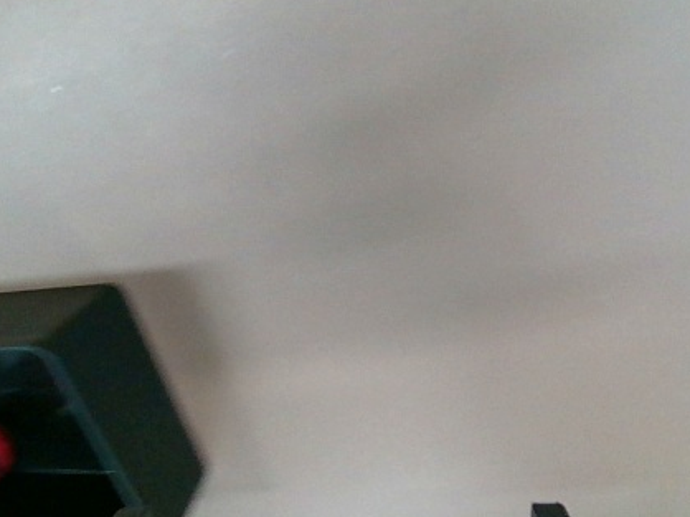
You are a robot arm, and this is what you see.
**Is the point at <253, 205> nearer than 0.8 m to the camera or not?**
Yep

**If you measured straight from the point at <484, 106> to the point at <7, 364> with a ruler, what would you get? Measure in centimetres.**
49

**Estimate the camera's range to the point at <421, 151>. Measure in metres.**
0.42

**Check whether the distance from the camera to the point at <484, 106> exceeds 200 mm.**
Yep

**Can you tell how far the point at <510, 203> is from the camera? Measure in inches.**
17

